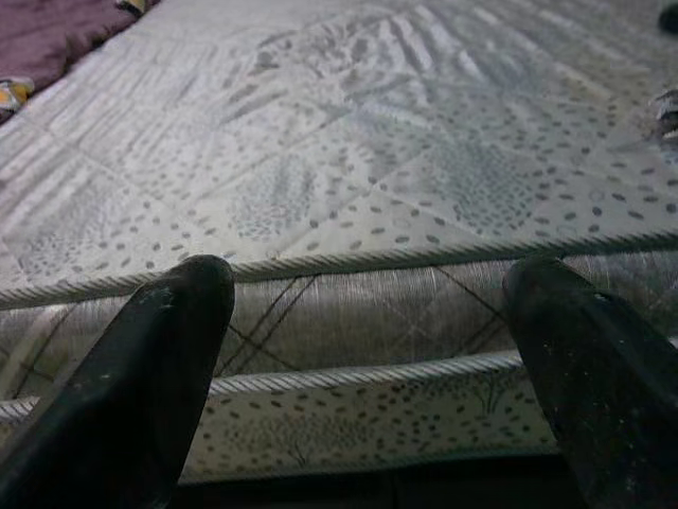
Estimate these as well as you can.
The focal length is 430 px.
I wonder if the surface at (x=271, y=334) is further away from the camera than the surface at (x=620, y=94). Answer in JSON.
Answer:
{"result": false}
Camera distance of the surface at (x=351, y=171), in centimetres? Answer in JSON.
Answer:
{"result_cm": 32.0}
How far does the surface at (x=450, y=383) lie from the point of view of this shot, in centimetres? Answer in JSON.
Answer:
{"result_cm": 27.1}
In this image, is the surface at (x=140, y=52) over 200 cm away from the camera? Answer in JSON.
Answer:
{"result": false}
